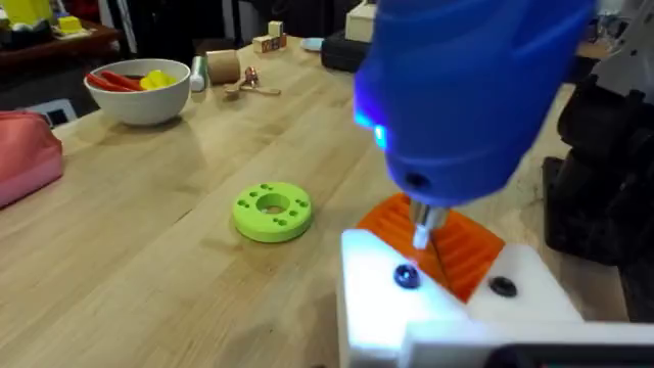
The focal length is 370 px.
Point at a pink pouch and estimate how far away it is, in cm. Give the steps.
Location: (25, 158)
Opposite edges: (32, 111), (32, 192)
Span in pixels = 192 - 111 = 81 px
Actual span: about 10.0 cm
Depth = focal length * actual span / span in pixels = 370 * 10.0 / 81 = 45.7 cm
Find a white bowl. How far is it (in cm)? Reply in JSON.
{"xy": [138, 96], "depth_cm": 52.6}
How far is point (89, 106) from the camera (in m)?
2.075
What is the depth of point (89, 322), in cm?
31.2
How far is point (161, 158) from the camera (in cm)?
51.9
